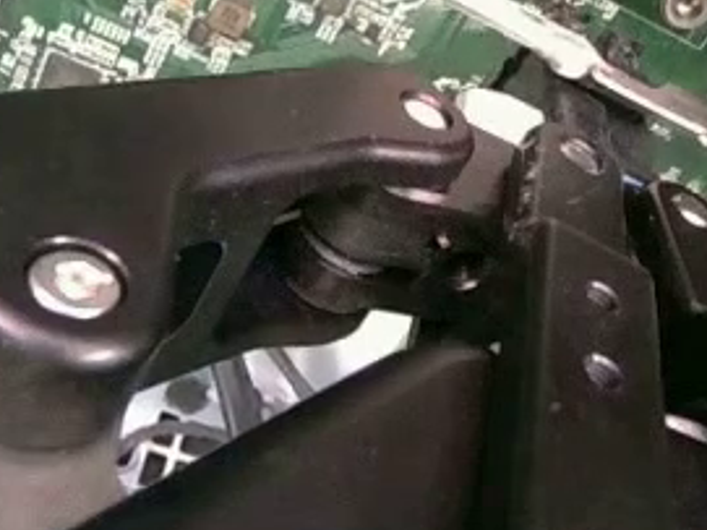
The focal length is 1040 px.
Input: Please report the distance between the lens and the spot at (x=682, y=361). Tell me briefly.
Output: I'd say 10.4 cm.
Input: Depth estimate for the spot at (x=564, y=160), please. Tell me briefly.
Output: 12.2 cm, roughly.
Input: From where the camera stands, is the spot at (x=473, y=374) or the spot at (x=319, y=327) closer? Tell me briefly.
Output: The spot at (x=473, y=374) is closer.
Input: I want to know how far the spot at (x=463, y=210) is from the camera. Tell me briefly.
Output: Around 11.4 cm.
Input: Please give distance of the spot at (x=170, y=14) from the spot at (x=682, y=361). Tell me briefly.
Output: My estimate is 13.4 cm.
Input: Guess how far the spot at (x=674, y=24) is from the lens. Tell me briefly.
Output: 19.2 cm from the camera.
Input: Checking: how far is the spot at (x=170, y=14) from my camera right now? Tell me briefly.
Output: 20.3 cm.
